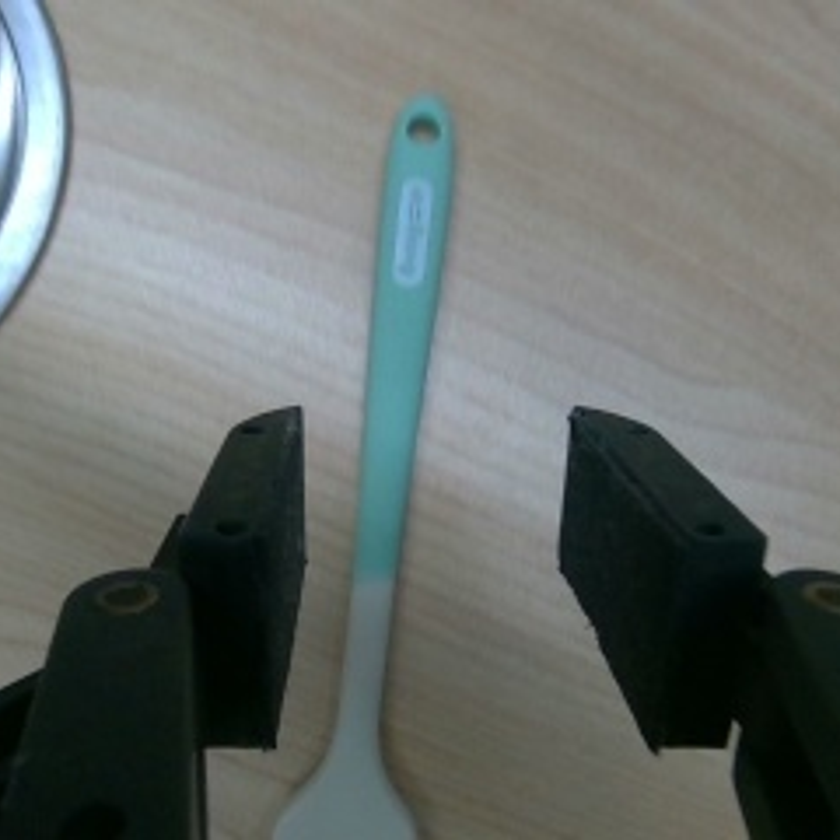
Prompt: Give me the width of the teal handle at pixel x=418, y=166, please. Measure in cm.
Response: 1.3 centimetres

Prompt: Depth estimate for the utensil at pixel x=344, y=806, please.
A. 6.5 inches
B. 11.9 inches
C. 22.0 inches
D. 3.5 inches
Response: A.

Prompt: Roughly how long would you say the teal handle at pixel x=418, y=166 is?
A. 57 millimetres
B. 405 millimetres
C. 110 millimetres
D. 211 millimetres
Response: C.

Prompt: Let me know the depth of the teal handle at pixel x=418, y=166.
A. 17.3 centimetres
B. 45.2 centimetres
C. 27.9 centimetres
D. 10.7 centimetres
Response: A.

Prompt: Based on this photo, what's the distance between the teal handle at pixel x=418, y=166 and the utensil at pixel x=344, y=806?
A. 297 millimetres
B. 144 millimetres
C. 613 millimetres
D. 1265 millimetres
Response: B.

